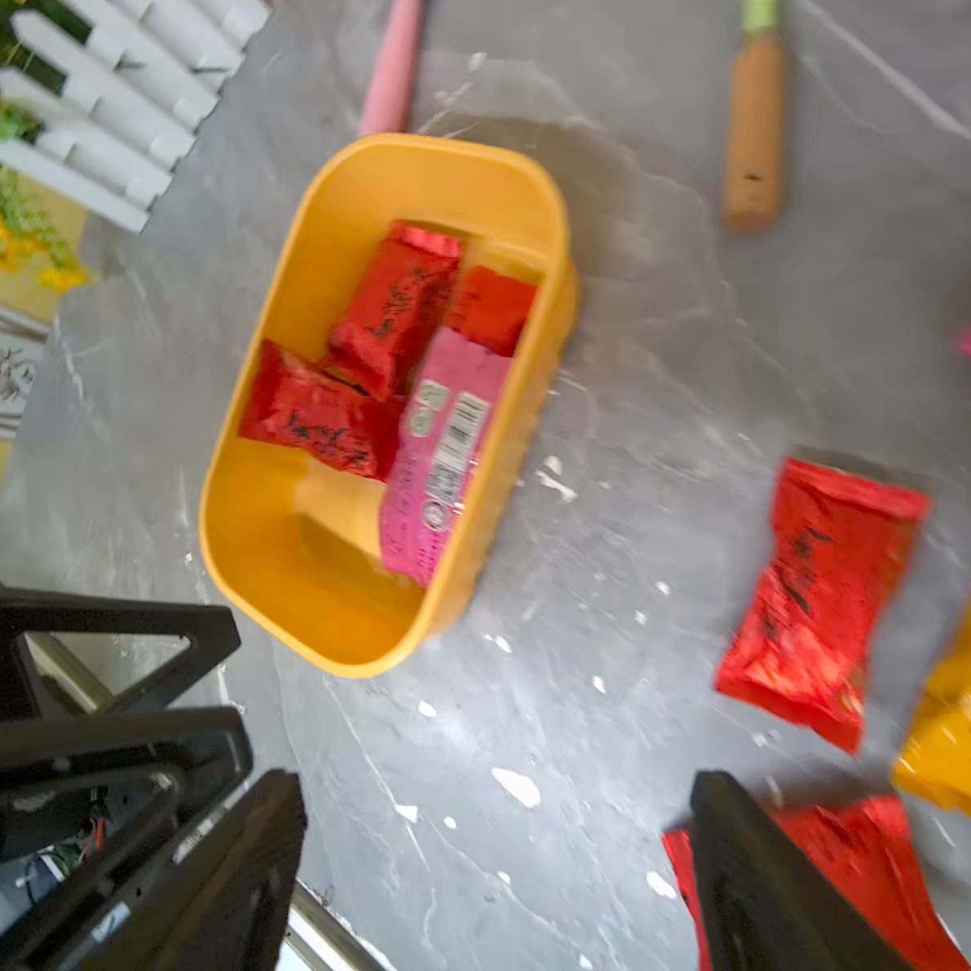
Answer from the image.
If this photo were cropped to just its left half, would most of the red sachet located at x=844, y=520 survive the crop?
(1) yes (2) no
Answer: 2
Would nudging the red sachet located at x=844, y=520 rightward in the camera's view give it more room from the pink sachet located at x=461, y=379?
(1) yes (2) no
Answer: 1
